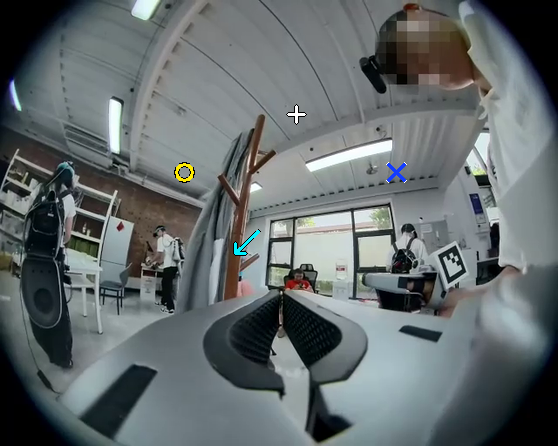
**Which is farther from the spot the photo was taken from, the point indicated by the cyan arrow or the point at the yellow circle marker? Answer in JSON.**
{"estimate": "point at the yellow circle marker"}

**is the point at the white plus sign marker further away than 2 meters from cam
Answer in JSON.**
{"estimate": false}

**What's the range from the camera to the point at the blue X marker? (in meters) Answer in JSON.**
{"estimate_m": 2.04}

